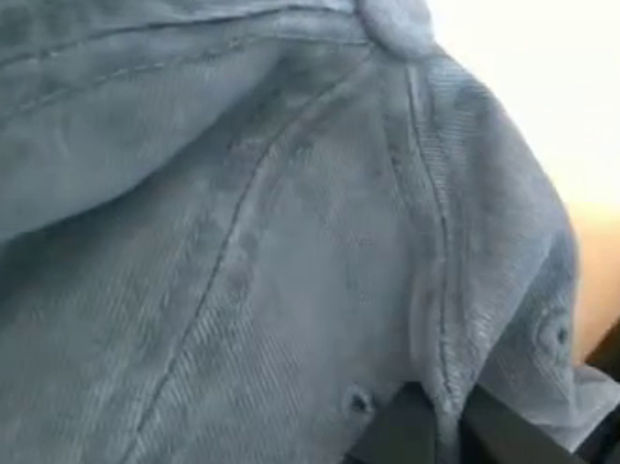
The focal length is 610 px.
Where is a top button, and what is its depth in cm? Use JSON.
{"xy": [394, 6], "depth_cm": 11.4}
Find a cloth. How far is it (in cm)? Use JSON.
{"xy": [173, 216], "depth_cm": 11.9}
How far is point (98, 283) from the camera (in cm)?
11.9
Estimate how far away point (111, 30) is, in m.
0.106
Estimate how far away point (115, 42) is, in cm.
10.7
